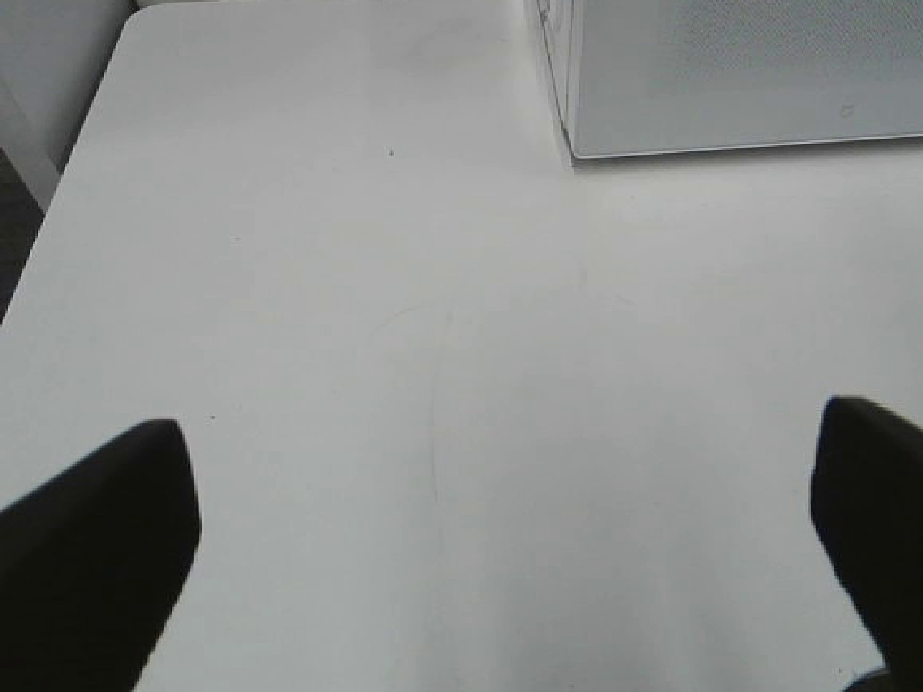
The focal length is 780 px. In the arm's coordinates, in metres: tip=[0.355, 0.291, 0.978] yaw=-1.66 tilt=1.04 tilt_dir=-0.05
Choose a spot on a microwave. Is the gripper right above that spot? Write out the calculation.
Microwave: at (675, 58)
Spot straight below the gripper: below the picture
Offset right in the picture ≈ 0.095 m
Offset up in the picture ≈ 0.366 m
Picture right, in the arm's axes = (cos(yaw), sin(yaw)) = (cos(-1.66), sin(-1.66)) = (-0.089, -0.996)
Picture up, in the arm's axes = (-sin(yaw), cos(yaw)) = (0.996, -0.089)
Move = offset right × picture right + offset up × picture up = 0.095 × (-0.089, -0.996) + 0.366 × (0.996, -0.089) = (0.356, -0.127) m
Goal = tip + move = (0.355, 0.291) + (0.356, -0.127) = (0.711, 0.164) m
Length of the move = √(0.356² + (-0.127)²) = 0.378 m
Lined up (within 0.02 m)? 0.378 ≥ 0.02, so no
